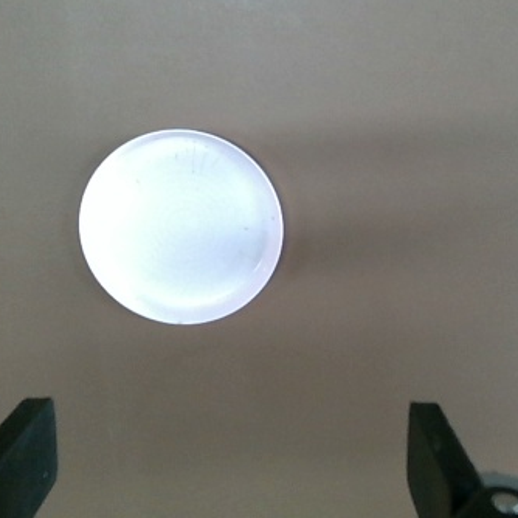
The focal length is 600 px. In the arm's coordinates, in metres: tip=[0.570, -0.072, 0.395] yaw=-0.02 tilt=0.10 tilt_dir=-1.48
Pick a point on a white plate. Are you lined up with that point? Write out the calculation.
White plate: at (179, 214)
Spot straight below the gripper: (256, 175)
Offset right in the picture ~ -0.073 m
Offset up in the picture ~ -0.037 m
Picture right, in the arm's axes = (cos(yaw), sin(yaw)) = (cos(-0.02), sin(-0.02)) = (1.000, -0.020)
Picture up, in the arm's axes = (-sin(yaw), cos(yaw)) = (0.020, 1.000)
Move = offset right * picture right + offset up * picture up = -0.073 * (1.000, -0.020) + (-0.037) * (0.020, 1.000) = (-0.074, -0.036) m
Goal = tip + move = (0.570, -0.072) + (-0.074, -0.036) = (0.496, -0.108) m
Length of the move = sqrt((-0.074)**2 + (-0.036)**2) = 0.082 m
Lined up (within 0.02 m)? 0.082 >= 0.02, so no
